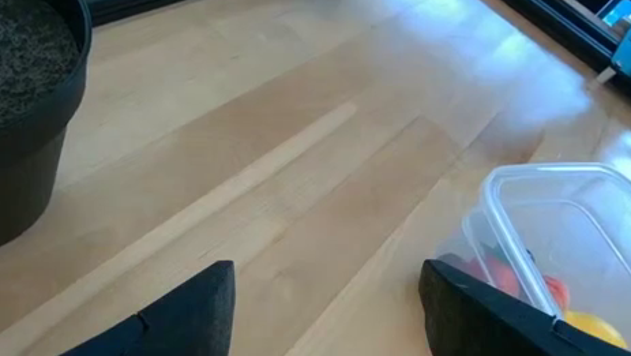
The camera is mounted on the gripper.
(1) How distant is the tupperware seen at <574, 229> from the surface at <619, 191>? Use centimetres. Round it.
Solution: They're about 3 centimetres apart.
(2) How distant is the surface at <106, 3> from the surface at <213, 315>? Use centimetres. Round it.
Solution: They're about 30 centimetres apart.
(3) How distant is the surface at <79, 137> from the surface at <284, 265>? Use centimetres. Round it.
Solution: They're about 14 centimetres apart.
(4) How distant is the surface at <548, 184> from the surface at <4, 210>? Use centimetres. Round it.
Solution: They're about 29 centimetres apart.
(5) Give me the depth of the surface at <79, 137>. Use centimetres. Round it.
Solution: Its depth is about 25 centimetres.
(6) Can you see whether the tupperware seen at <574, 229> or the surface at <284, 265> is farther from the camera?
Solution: Probably the tupperware seen at <574, 229>.
